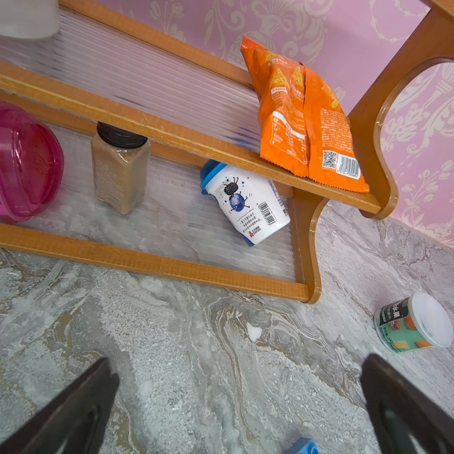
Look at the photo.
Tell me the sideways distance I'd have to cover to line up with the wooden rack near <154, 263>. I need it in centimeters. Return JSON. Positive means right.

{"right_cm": -9.3}

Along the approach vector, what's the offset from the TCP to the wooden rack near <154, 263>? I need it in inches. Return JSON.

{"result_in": 6.6}

